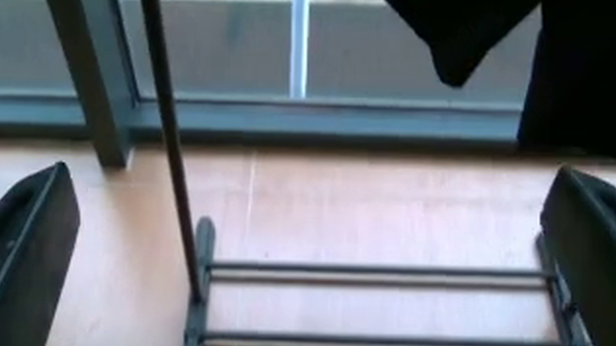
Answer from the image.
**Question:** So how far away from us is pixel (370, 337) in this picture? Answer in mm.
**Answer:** 1225 mm

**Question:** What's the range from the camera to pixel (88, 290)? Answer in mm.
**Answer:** 1265 mm

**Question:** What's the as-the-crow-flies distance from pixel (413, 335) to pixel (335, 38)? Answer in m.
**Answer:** 0.639 m

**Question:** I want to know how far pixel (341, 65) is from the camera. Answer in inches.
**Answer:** 57.1 in

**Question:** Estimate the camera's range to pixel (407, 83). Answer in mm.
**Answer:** 1498 mm

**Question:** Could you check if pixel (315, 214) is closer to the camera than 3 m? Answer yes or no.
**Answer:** yes

